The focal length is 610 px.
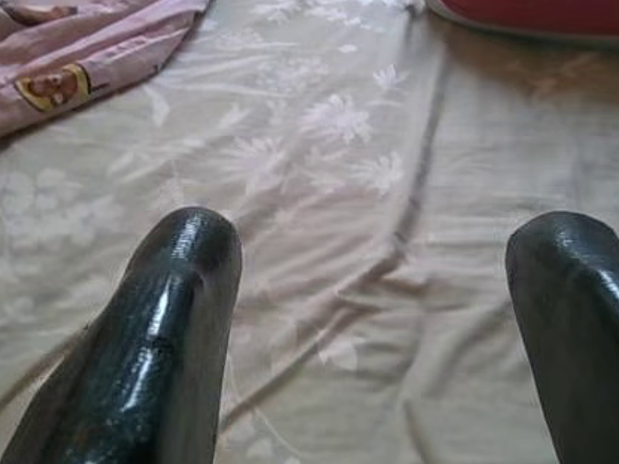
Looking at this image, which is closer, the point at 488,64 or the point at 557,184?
the point at 557,184

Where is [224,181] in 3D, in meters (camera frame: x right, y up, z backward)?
(-0.082, 0.048, -0.569)

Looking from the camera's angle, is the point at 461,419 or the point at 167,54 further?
the point at 167,54

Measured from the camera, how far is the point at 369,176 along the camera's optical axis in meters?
0.57

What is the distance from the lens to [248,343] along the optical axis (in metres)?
0.43

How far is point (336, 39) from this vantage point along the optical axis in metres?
0.77

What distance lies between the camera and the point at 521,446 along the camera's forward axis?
0.37m

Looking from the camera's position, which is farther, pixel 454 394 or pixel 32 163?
pixel 32 163

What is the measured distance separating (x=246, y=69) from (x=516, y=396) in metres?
0.50

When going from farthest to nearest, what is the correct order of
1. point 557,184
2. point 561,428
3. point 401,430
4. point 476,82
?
1. point 476,82
2. point 557,184
3. point 401,430
4. point 561,428

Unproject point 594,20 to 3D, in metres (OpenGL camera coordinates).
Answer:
(0.329, 0.245, -0.672)

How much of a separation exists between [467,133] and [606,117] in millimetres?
156

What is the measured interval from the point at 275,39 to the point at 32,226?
1.320 ft

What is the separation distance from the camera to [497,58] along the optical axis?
0.72 meters

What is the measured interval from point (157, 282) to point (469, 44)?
0.75 metres

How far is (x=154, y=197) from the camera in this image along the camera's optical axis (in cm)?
55.4

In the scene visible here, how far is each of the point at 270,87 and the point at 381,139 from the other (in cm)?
16.3

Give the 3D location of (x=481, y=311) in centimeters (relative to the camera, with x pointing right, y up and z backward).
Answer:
(12.7, -5.9, -44.4)

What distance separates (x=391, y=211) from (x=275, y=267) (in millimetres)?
119

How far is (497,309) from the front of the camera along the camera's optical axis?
0.44 meters

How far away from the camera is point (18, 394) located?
0.41 metres

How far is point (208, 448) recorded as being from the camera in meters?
0.09

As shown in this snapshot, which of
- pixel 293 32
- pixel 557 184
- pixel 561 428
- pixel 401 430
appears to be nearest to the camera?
pixel 561 428
